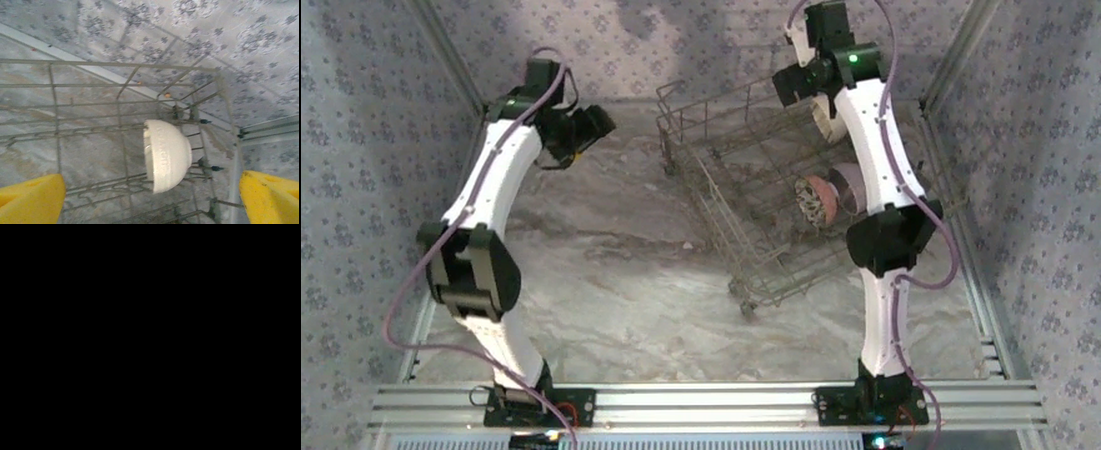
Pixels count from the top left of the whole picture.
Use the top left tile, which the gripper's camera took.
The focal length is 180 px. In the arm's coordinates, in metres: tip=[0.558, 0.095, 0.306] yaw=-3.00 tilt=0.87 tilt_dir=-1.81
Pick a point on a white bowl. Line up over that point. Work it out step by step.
White bowl: pixel (165, 156)
Spot straight below the gripper: (92, 180)
Gap right in the image ≈ 0.074 m
Gap up in the image ≈ 0.028 m
Image right, in the arm's axes = (cos(yaw), sin(yaw)) = (cos(-3.00), sin(-3.00)) = (-0.990, -0.141)
Image up, in the arm's axes = (-sin(yaw), cos(yaw)) = (0.141, -0.990)
Move = gap right * image right + gap up * image up = 0.074 * (-0.990, -0.141) + 0.028 * (0.141, -0.990) = (-0.069, -0.038) m
New position = tip + move = (0.558, 0.095) + (-0.069, -0.038) = (0.489, 0.057) m
Length of the move = sqrt((-0.069)^2 + (-0.038)^2) = 0.079 m
Lined up to begin with (within 0.02 m)? 0.079 >= 0.02, so no
